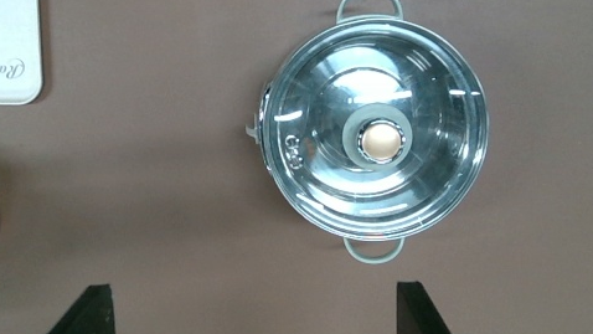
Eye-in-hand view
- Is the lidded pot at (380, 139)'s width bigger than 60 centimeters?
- No
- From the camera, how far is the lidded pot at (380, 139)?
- Around 46.6 centimeters.
